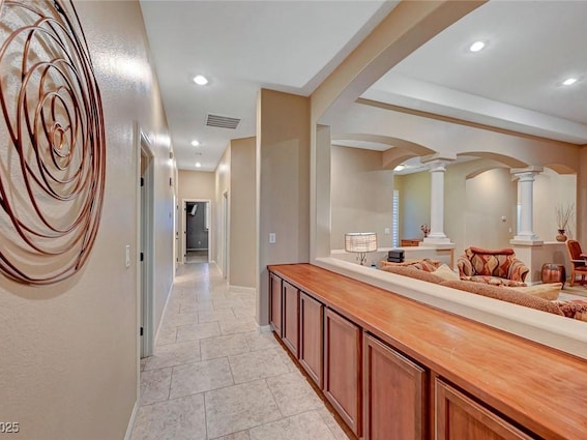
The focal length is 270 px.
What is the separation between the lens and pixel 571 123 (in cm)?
504

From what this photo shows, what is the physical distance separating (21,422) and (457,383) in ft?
4.41

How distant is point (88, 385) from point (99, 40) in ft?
5.03

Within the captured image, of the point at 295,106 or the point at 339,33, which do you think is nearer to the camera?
the point at 339,33

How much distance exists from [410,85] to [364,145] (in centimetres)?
250

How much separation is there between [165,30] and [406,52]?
208cm

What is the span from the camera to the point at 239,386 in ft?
7.44

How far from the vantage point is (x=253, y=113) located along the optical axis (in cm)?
413

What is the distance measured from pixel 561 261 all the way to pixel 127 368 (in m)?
8.01

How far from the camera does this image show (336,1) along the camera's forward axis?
6.57ft

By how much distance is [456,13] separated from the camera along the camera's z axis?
170 centimetres

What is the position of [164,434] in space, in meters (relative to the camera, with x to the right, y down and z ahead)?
(-0.86, 1.43, 1.78)

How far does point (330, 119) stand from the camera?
3302 mm

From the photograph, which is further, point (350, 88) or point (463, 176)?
point (463, 176)

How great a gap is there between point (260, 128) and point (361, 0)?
68.0 inches

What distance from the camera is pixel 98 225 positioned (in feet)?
3.97

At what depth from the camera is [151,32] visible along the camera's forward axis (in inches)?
93.7

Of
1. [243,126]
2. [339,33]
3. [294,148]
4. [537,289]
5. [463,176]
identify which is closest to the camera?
[537,289]

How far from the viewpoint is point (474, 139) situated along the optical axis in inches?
175

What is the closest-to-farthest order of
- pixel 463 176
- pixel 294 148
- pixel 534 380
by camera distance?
pixel 534 380, pixel 294 148, pixel 463 176

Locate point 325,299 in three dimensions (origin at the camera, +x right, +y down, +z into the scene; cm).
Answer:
(24, 60, 200)

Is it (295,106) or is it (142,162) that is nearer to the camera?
(142,162)

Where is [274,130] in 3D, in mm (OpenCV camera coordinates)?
(-239, -1132, 3393)
